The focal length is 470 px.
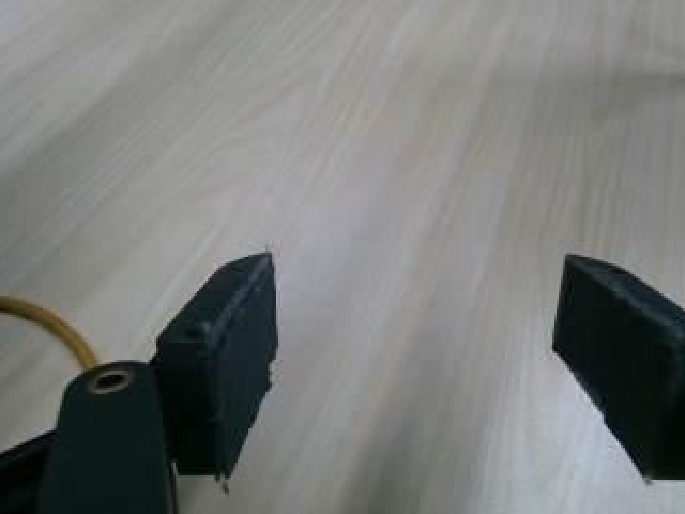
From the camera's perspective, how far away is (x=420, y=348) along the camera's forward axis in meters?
0.18

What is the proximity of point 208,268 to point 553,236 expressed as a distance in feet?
0.52

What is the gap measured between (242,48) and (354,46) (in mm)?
74

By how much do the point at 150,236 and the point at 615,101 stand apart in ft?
0.89

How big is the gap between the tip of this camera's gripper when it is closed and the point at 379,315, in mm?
81

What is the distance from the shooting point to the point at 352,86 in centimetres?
28.4

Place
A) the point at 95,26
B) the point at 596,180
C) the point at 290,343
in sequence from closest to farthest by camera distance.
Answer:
the point at 290,343 → the point at 596,180 → the point at 95,26

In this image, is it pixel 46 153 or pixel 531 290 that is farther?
pixel 46 153

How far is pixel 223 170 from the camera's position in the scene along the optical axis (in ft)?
0.81

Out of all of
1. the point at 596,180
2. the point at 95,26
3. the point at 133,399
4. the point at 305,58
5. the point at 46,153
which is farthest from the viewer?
the point at 95,26

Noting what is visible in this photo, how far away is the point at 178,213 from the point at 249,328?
16.0 cm

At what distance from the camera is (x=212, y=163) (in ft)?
0.82

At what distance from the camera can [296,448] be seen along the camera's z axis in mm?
163

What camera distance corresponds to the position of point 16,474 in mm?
63

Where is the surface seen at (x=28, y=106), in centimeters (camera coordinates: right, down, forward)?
(-18.3, -8.8, 28.4)

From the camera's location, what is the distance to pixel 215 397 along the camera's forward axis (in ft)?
0.24

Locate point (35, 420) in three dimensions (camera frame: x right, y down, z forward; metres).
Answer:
(-0.110, 0.059, 0.175)

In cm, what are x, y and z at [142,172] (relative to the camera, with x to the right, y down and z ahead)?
(-10.3, -4.4, 24.8)

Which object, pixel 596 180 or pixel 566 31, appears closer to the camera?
pixel 596 180

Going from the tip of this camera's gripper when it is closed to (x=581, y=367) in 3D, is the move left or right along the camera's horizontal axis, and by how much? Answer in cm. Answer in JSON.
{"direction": "right", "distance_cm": 3.2}

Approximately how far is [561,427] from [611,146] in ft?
0.54

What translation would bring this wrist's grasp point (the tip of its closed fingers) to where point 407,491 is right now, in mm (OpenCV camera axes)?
(4, 70, 40)

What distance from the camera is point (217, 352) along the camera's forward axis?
0.07 m

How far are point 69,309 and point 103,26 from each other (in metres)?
0.23

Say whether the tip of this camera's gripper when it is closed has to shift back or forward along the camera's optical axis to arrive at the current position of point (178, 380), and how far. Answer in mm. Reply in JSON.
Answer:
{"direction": "back", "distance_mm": 40}

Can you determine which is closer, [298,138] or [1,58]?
[298,138]

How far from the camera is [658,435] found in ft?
0.23
